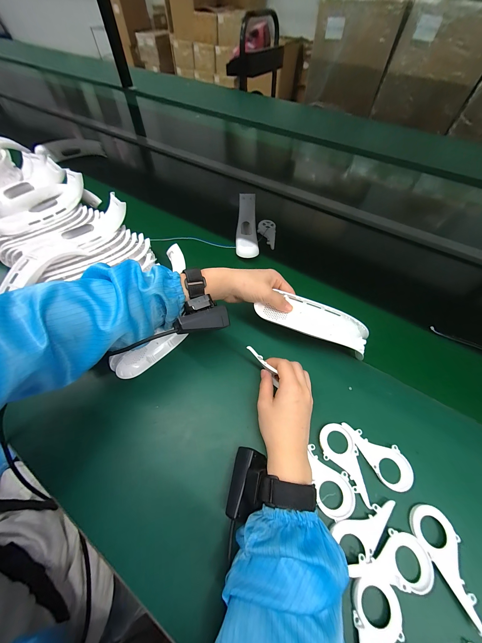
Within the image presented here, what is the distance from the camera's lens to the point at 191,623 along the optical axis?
22.0 cm

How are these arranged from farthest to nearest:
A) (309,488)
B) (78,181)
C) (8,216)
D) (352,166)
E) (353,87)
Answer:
(352,166)
(353,87)
(78,181)
(8,216)
(309,488)

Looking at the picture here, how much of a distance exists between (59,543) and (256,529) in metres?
0.293

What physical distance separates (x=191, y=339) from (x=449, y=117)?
5.273 ft

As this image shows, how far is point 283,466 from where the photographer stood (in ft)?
0.820

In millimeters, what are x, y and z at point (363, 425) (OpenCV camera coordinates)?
(174, 148, 320)

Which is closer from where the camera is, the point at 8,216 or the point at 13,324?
the point at 13,324

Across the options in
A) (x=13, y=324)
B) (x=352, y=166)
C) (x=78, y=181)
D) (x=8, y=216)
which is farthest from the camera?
(x=352, y=166)

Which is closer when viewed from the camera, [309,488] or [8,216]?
[309,488]

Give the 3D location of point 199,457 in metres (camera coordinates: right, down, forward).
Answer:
(-0.056, 0.182, 0.300)

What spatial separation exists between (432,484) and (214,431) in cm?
28.4

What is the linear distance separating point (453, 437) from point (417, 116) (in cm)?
158.1

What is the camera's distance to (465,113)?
1031mm

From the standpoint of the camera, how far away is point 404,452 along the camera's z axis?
29.9cm

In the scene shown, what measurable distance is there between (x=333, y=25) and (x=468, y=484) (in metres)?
1.746

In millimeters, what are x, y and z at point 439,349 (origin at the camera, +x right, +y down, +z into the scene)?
(358, 50, 406)

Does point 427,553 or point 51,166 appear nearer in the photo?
point 427,553

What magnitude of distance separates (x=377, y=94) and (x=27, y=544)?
6.551ft

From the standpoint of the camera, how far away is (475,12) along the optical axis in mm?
826

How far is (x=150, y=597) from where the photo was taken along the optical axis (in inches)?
9.07

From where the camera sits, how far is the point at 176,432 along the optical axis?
31.6 cm

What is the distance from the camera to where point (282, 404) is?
10.69 inches

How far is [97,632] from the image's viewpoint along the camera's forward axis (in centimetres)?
29.5
